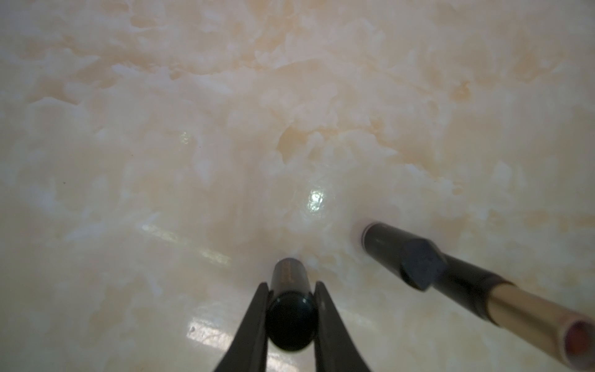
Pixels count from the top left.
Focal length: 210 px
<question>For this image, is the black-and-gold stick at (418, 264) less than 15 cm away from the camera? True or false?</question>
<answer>true</answer>
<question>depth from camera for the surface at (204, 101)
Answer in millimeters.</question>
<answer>Roughly 121 mm from the viewpoint.</answer>
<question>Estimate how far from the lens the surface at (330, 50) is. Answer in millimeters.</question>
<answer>I'd say 128 mm.</answer>
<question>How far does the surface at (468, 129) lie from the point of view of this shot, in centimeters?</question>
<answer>Its depth is about 13 cm.</answer>
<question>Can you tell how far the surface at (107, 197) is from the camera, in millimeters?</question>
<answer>It's 115 mm away.</answer>
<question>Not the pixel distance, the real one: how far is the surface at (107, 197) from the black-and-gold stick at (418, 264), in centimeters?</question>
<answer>approx 16 cm</answer>
